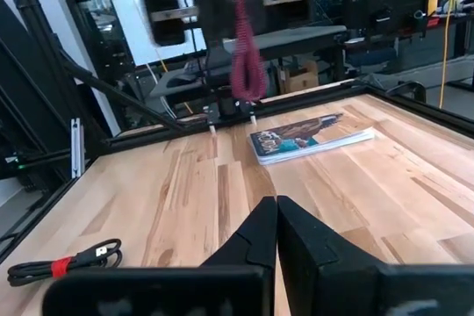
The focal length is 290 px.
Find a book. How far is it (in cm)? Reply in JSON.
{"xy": [328, 132], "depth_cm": 54.5}
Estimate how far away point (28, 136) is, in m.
2.389
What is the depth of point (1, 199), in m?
2.579
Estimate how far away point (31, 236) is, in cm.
44.4
